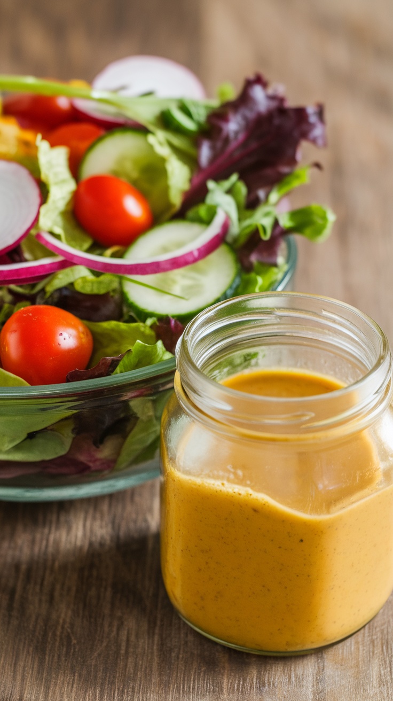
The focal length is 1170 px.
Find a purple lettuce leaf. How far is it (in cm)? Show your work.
Location: (253, 141)
Opposite edges: (182, 204), (319, 104)
Size in pixels = sqrt((319 - 182)**2 + (204 - 104)**2) = 170 px
Real size ~ 6.8 cm
Depth = focal length * real size / size in pixels = 1170 * 6.8 / 170 = 46.8 cm
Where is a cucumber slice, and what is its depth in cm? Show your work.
Location: (181, 280)
Opposite edges: (122, 282), (240, 267)
Size in pixels = sqrt((240 - 122)**2 + (282 - 267)**2) = 119 px
Real size ~ 4.0 cm
Depth = focal length * real size / size in pixels = 1170 * 4.0 / 119 = 39.3 cm
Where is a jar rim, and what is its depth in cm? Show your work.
Location: (283, 402)
Opposite edges: (178, 364), (390, 358)
Size in pixels = sqrt((390 - 178)**2 + (364 - 358)**2) = 212 px
Real size ~ 5.8 cm
Depth = focal length * real size / size in pixels = 1170 * 5.8 / 212 = 32.0 cm
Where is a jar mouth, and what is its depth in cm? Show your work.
Location: (284, 348)
Opposite edges: (177, 357), (390, 365)
Size in pixels = sqrt((390 - 177)**2 + (365 - 357)**2) = 213 px
Real size ~ 6.2 cm
Depth = focal length * real size / size in pixels = 1170 * 6.2 / 213 = 34.1 cm
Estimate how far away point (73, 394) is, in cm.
34.6
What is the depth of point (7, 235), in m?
0.399
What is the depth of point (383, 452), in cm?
32.8
